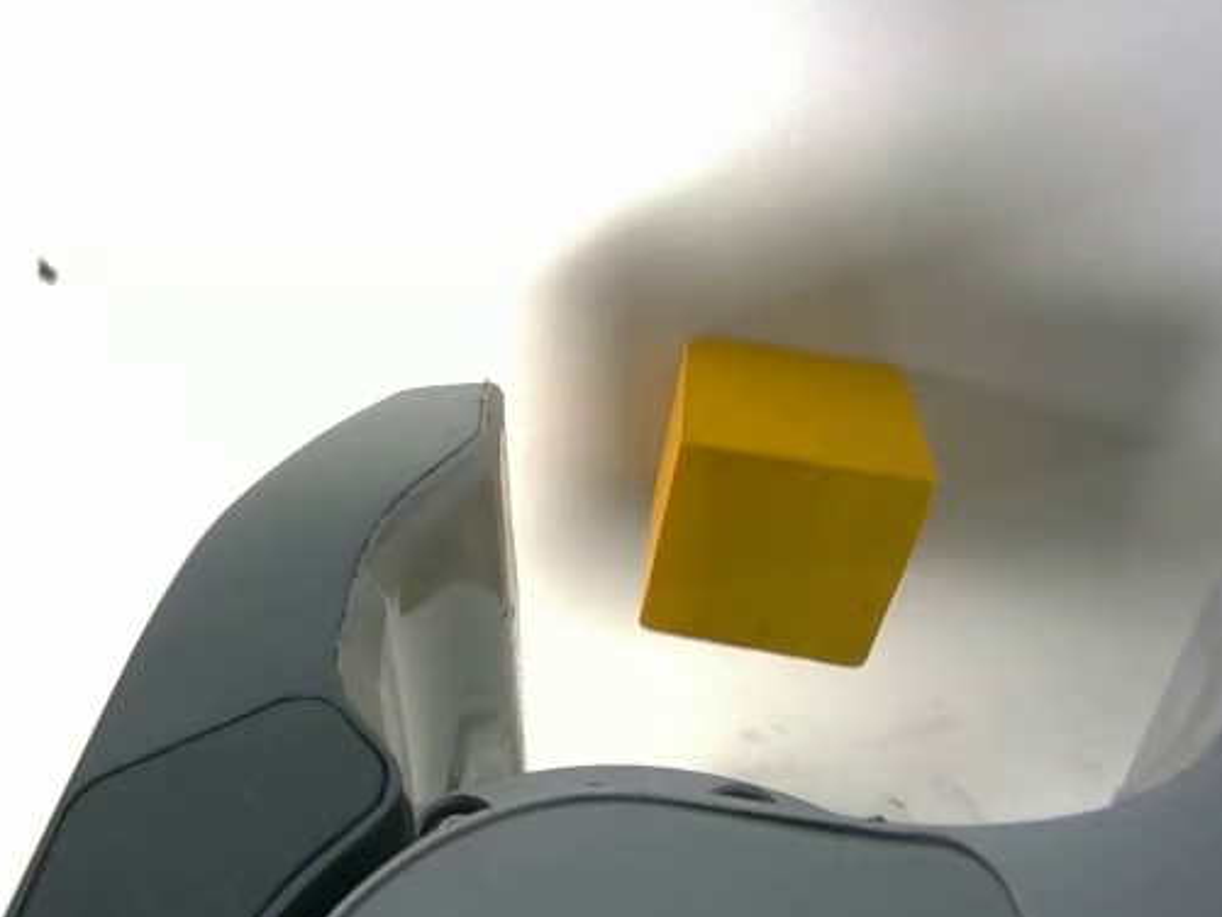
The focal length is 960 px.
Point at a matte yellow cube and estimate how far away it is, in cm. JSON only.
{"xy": [798, 469], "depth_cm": 14.8}
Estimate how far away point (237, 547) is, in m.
0.091
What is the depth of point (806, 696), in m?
0.226
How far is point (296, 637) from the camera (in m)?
0.080
